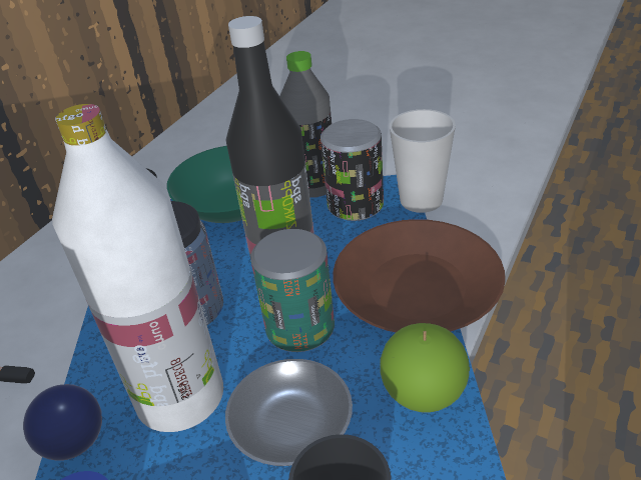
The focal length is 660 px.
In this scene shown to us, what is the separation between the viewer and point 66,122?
0.444m

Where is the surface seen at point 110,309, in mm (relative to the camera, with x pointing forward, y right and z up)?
(513, -164, -54)

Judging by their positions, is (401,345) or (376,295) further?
(376,295)

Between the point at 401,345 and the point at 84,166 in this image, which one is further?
the point at 401,345

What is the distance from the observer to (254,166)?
63.7 centimetres

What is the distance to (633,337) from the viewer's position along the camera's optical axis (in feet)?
5.568

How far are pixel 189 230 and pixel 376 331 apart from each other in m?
0.219

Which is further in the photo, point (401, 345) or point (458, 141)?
point (458, 141)

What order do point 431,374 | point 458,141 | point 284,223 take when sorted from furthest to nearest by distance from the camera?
1. point 458,141
2. point 284,223
3. point 431,374

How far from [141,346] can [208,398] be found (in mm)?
107

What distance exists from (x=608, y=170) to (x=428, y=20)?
4.070 feet

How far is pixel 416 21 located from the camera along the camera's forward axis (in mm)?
1327

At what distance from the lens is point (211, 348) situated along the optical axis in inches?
24.06

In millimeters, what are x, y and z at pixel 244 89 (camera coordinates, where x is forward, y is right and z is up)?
(611, -70, 140)

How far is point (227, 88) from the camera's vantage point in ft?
3.832

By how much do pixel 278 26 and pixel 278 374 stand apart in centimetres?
107.9

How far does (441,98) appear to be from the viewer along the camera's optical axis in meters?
1.070

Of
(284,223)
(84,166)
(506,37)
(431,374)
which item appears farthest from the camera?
(506,37)

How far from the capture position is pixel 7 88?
0.920 m

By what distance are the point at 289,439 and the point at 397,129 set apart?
0.407 meters

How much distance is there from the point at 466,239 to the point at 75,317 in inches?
17.99

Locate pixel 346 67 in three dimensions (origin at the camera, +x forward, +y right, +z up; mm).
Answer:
(1191, 46, 313)

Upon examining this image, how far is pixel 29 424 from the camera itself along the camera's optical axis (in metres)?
0.567
